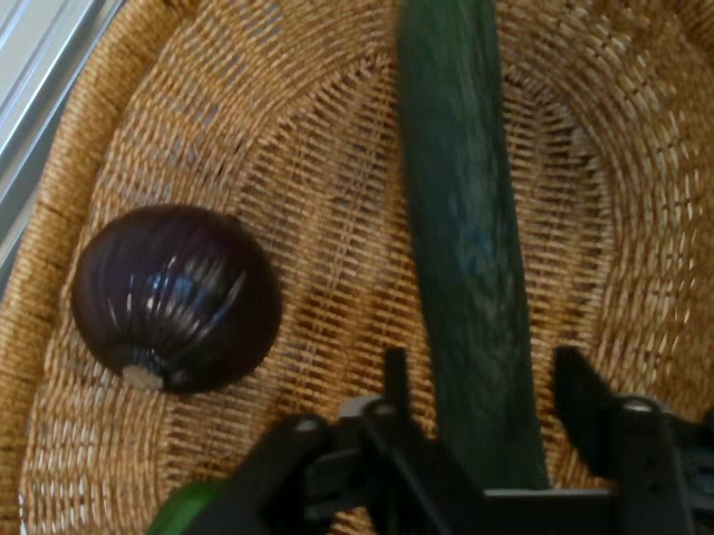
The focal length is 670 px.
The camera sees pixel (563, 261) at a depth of 28.3 cm.
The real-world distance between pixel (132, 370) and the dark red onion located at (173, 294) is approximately 3.6 cm.
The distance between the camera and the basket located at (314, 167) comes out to 31.6 cm.
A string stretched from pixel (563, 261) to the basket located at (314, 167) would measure 12.0 cm.
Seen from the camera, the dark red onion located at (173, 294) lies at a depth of 24.4 cm.
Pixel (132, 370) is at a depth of 25.4 cm.
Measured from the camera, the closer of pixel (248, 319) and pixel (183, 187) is pixel (248, 319).
